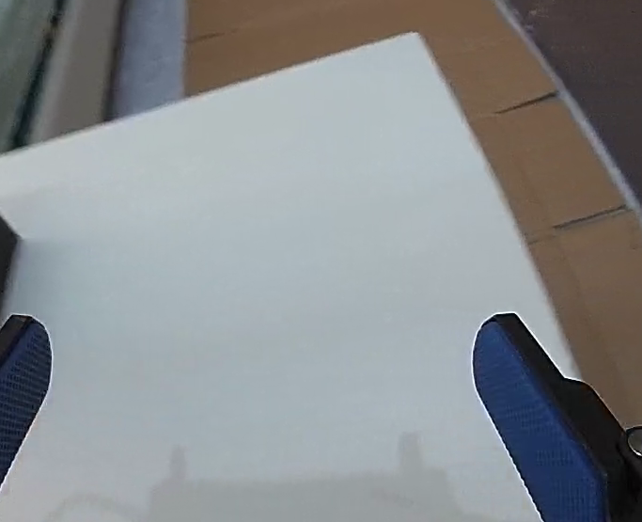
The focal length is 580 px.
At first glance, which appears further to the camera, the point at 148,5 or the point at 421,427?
the point at 148,5

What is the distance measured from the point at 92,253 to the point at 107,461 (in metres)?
0.131

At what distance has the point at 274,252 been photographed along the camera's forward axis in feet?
1.007

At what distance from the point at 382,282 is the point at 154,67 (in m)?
1.035

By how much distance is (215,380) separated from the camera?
27.3 centimetres

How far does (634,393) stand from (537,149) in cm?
40.2

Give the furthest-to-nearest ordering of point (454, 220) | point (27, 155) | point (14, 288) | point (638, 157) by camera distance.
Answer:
point (638, 157), point (27, 155), point (14, 288), point (454, 220)

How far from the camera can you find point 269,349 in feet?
0.911

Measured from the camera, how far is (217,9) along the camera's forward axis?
1.225m

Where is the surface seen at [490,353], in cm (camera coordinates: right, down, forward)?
(3.4, 1.9, 11.3)

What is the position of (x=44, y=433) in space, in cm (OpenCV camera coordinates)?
(-14.0, 9.5, 27.0)

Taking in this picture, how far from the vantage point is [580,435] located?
3.18 inches

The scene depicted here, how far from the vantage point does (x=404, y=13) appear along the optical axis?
108.2 cm

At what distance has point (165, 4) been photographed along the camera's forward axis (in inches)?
50.80

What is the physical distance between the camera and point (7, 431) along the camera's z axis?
0.087 m

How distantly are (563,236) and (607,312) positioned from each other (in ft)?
0.422

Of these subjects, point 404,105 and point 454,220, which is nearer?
point 454,220

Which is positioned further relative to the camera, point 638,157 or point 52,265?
point 638,157

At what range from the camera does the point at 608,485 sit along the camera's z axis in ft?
0.234

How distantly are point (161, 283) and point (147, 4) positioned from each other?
4.100ft

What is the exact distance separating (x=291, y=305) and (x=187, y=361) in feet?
0.194

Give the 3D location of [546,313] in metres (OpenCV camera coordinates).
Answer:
(0.104, 0.027, 0.253)

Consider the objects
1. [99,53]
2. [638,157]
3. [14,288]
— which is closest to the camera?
[14,288]
